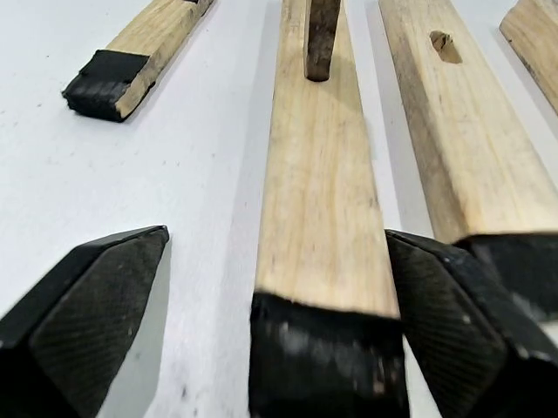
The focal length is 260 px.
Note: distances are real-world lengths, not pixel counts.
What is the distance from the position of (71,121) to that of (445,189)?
167 millimetres

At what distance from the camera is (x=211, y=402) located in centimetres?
7.9

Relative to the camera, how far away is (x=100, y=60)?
0.130m

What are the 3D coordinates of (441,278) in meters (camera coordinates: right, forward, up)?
(0.039, 0.064, -0.013)

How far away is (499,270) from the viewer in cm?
7.6

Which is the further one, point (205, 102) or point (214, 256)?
point (205, 102)

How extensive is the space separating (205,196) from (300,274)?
61mm

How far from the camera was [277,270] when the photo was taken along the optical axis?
0.072 meters

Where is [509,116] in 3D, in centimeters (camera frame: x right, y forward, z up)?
(9.5, 10.9, 4.5)

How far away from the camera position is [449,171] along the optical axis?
0.095 meters

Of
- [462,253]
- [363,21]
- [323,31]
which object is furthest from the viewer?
[363,21]

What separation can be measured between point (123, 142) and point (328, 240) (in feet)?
0.349

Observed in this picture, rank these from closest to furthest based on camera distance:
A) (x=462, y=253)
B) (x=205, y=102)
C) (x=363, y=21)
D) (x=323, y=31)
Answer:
(x=462, y=253), (x=323, y=31), (x=205, y=102), (x=363, y=21)

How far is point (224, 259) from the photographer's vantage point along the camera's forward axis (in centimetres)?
10.0

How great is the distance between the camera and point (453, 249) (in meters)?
0.071

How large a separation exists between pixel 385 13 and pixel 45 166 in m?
0.226

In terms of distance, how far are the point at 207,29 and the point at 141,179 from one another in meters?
0.123

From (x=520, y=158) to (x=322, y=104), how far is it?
7.6 cm

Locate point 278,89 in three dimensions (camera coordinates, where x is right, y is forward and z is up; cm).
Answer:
(-0.1, 11.0, 5.6)

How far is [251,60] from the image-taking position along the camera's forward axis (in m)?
0.160

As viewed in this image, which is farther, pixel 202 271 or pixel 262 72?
pixel 262 72

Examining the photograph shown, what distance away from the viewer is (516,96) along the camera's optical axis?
0.166 m
